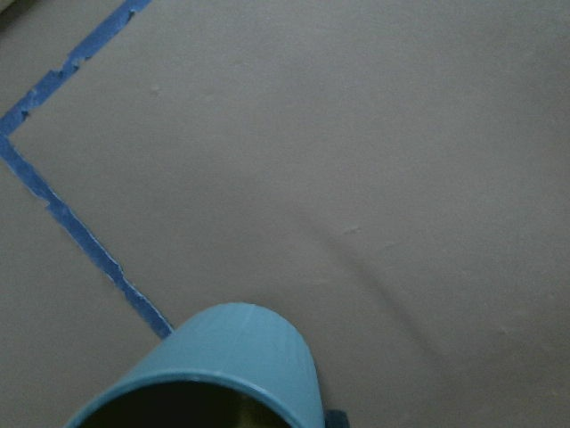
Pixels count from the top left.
> Let me know the depth of pixel (44, 351). Use m. No need to be exact.
0.22m
> Tell me how far into the scene pixel (517, 90) sits, measured from the camera. Use m. No need to be exact.
0.21m
> Find the depth of pixel (157, 35). Use m. No need to be exact.
0.22m
> What distance separates pixel (360, 375) from the camera (m)? No need to be exact.
0.21m
> Guess how far pixel (183, 364) is from the lens. Use m. No need to be exact.
0.14m
> Camera-to-pixel (453, 176) range (m)? No need to be exact.
0.21m
> So how far away from us is pixel (219, 413) in this picture (m)? No need to be exact.
0.20m
> What is the direct line distance between pixel (157, 35) and pixel (360, 375) (m)? No need to be exact.
0.21m
